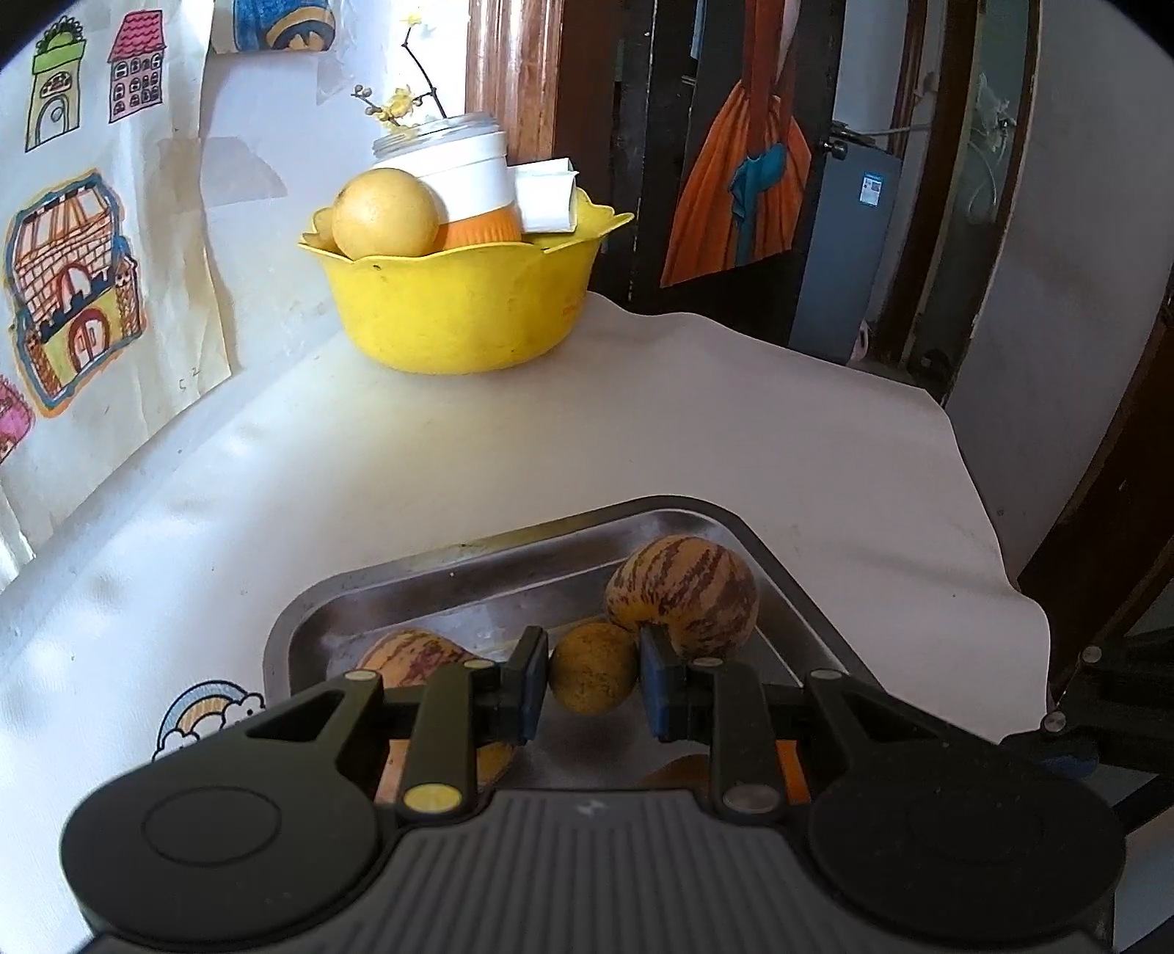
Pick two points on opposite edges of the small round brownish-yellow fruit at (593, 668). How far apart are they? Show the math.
Physical size ≈ 2.7 cm
Opposite edges: (593, 620), (593, 715)
Apparent size = 715 - 620 = 95 px
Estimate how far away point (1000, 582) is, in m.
0.233
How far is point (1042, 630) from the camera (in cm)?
19.8
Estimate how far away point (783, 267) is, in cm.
111.6
